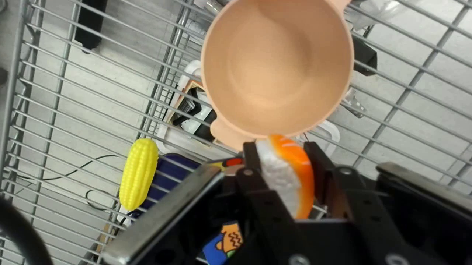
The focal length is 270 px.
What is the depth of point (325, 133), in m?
0.692
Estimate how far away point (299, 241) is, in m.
0.076
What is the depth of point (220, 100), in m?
0.235
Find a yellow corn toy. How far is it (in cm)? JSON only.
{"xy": [141, 161], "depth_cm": 27.6}
